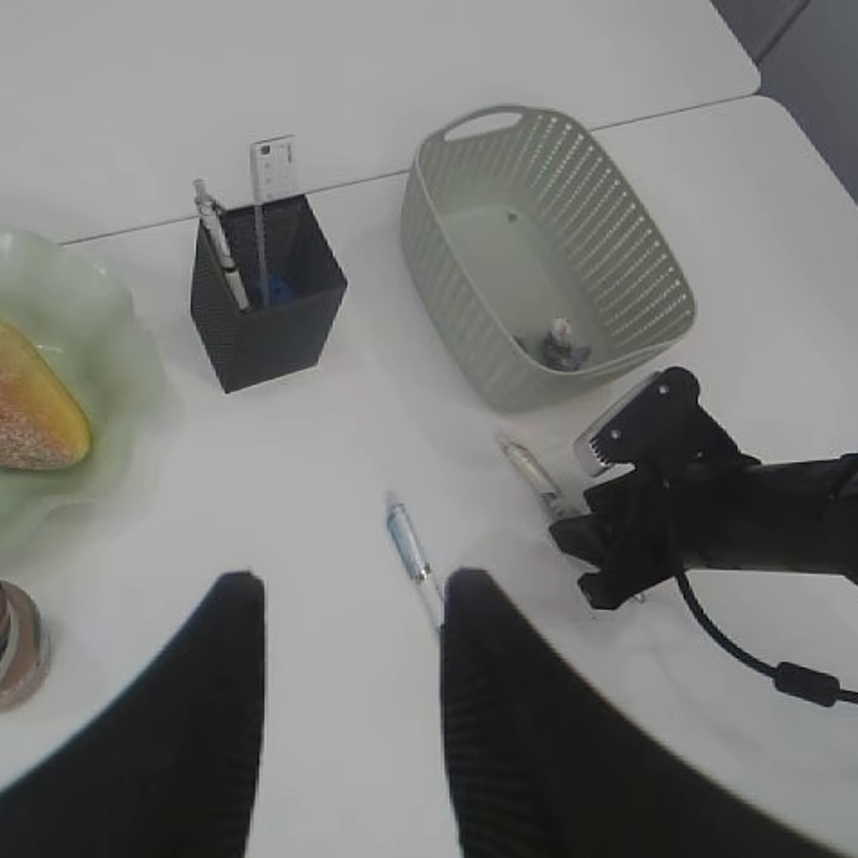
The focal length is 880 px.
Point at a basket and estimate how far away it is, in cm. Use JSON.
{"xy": [527, 232], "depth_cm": 74.4}
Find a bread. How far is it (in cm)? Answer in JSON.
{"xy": [8, 409], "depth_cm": 51.6}
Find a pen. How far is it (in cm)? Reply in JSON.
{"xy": [400, 526], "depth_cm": 59.7}
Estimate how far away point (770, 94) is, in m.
1.060
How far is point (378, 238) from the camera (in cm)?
71.3
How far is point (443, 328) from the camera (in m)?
0.666
